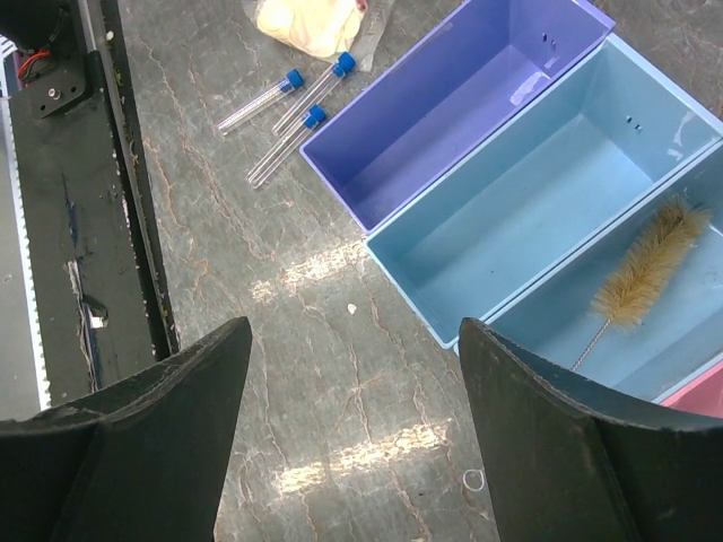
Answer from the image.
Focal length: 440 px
less depth (the brush near (x=650, y=271) vs the blue-capped tubes near (x=308, y=99)) = The brush.
straight-line distance the brush near (x=650, y=271) to pixel (x=594, y=407) = 8 inches.
viewer distance to pixel (x=214, y=145) = 15 inches.
pixel (x=32, y=120) camera distance = 18 inches.
depth at pixel (x=594, y=407) = 3 inches.
measured depth of pixel (x=333, y=176) = 12 inches.
farther one between pixel (x=545, y=471) and pixel (x=460, y=230) = Pixel (x=460, y=230).
pixel (x=331, y=505) depth value = 12 inches.
